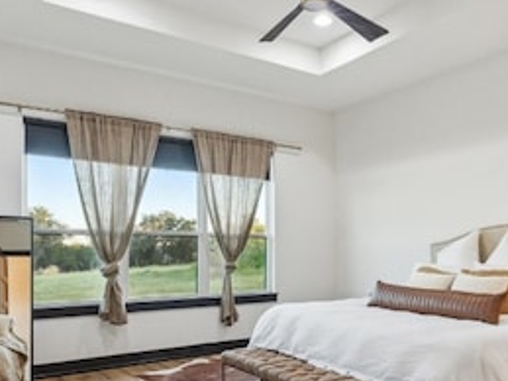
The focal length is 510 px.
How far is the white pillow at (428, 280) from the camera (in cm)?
401.2
